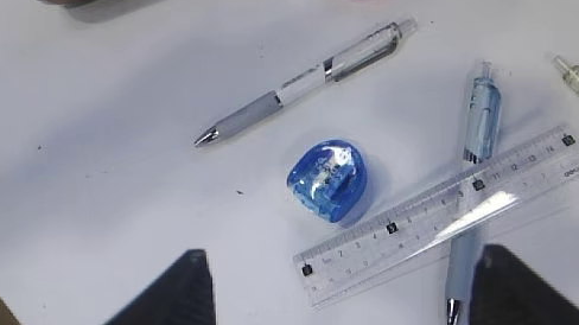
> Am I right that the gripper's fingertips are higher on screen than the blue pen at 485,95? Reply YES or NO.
NO
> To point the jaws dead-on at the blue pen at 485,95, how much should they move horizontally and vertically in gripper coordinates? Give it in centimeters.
8.5 centimeters right and 3.7 centimeters down
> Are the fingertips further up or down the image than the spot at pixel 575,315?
up
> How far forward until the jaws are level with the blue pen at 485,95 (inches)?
7.9 inches
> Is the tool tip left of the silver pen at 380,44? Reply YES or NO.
YES
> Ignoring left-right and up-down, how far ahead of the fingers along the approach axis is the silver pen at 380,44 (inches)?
9.3 inches
